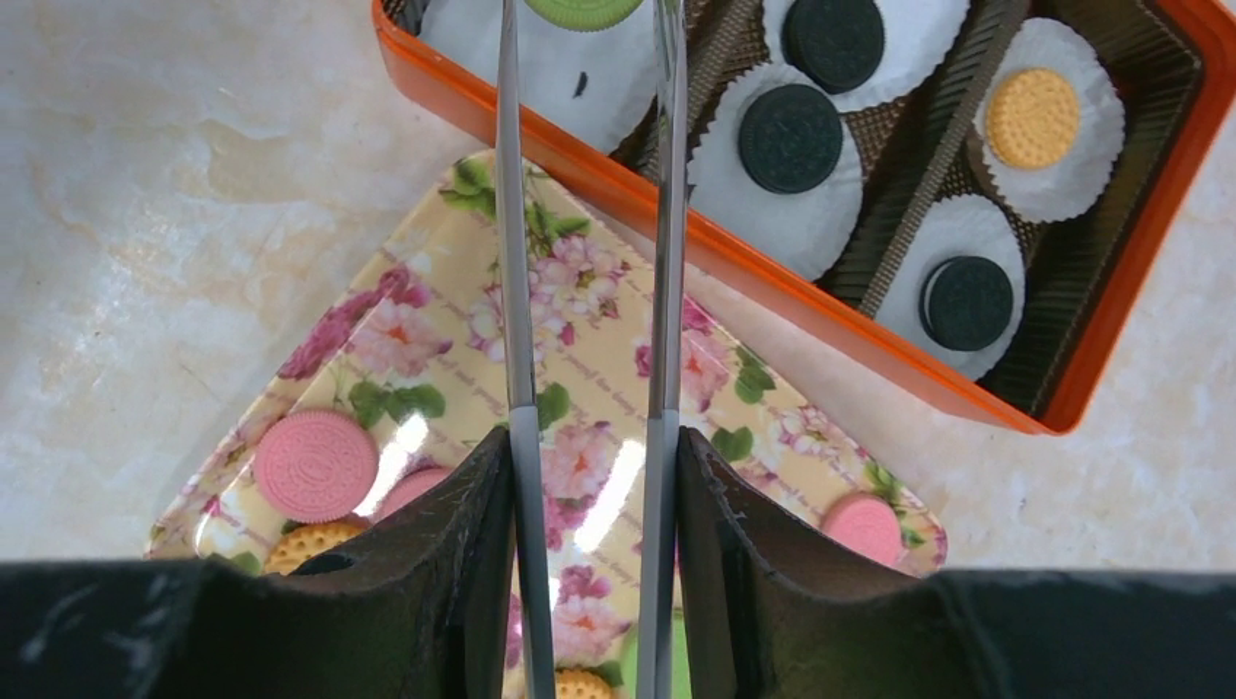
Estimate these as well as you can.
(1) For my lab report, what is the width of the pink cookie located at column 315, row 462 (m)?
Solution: Approximately 0.045 meters
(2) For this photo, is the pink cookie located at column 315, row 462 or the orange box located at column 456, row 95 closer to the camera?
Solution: The orange box
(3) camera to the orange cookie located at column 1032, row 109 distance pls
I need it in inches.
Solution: Approximately 11.9 inches
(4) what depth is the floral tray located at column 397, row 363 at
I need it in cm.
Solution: Approximately 25.3 centimeters
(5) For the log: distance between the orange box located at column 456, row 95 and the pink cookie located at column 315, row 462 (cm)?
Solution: Approximately 14.7 centimeters
